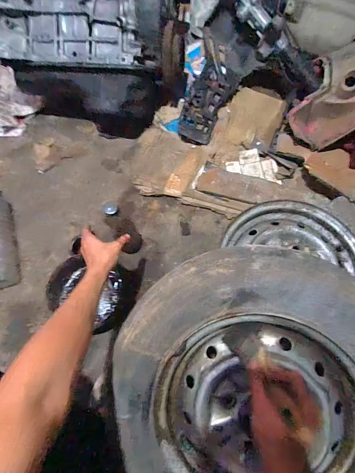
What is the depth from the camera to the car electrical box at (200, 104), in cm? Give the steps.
Edge pixels: (213, 66), (183, 140)
True span across the line of sight ~ 27.6 cm
Span in the image = sqrt((213 - 183)**2 + (140 - 66)**2) = 80 px
Focal length ~ 270 px
Distance from the camera = focal length * true span / span in the image = 270 * 27.6 / 80 = 93.2 cm
